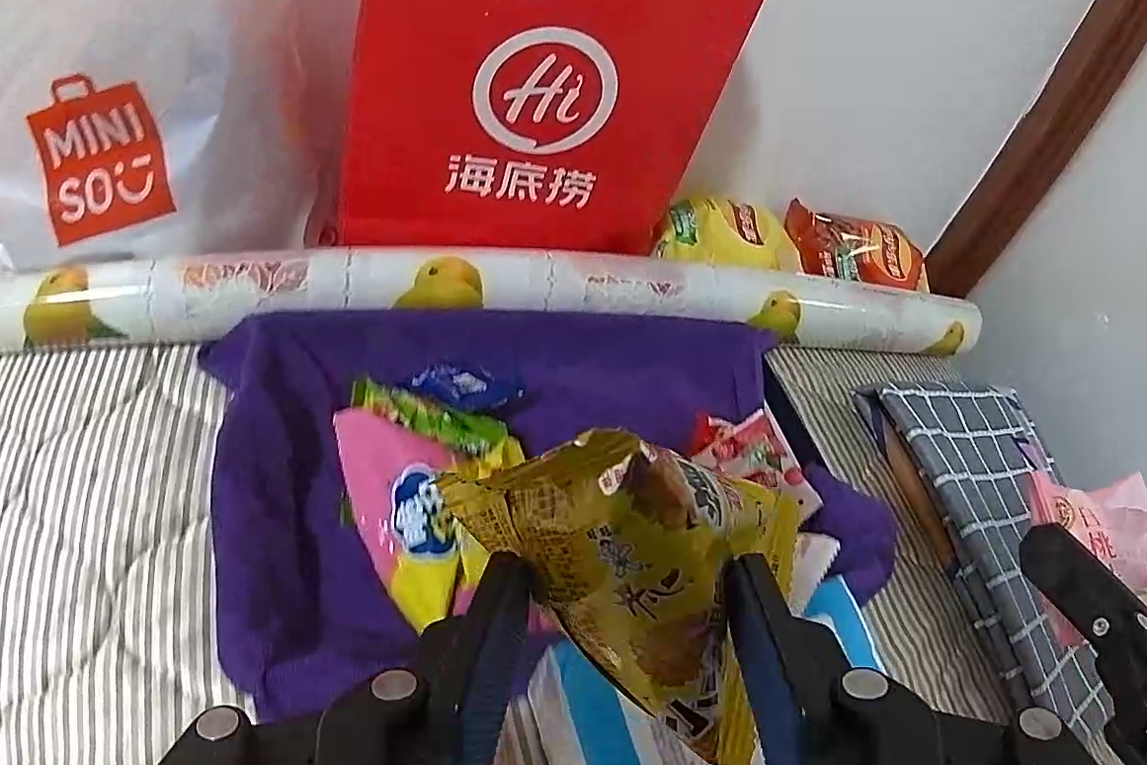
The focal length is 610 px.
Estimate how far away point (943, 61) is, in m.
0.471
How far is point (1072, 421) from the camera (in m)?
0.569
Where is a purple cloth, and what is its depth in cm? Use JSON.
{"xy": [304, 618], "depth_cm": 22.4}
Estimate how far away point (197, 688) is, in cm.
19.8
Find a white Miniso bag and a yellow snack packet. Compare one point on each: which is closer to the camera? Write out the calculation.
White Miniso bag: at (168, 140), depth ≈ 22.6 cm
Yellow snack packet: at (628, 533), depth ≈ 10.6 cm
Compare the depths: 10.6 < 22.6
Closer: yellow snack packet
